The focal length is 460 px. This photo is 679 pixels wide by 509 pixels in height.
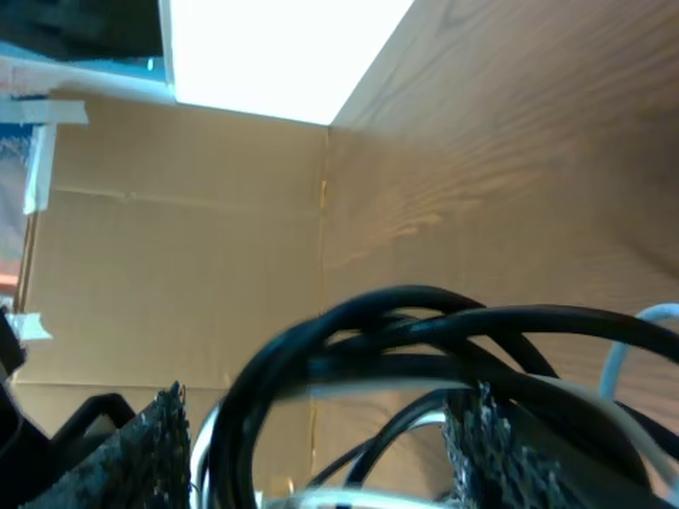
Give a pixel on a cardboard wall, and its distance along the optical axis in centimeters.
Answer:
[180, 241], 92.1 centimeters

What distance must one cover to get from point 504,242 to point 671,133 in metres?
0.159

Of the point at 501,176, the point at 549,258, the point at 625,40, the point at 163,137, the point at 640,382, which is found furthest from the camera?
the point at 163,137

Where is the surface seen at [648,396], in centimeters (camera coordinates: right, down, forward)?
(18.2, 8.4, 28.6)

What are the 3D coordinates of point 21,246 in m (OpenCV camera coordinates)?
(-0.607, -0.015, 0.824)

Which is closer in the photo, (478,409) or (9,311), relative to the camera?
(478,409)

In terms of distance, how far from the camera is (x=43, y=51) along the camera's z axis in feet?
2.852

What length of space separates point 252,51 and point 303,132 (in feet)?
0.858

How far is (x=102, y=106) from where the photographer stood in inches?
35.64

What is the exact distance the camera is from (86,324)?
84.5 cm

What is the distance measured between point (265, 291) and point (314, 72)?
1.468ft

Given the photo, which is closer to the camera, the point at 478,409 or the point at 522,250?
the point at 478,409

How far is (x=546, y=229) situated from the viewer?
37.5cm

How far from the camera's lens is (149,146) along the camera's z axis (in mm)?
925

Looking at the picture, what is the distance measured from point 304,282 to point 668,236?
763 millimetres

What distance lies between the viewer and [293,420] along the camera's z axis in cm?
94.2

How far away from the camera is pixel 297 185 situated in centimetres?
101.6

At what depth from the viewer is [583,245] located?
13.38 inches
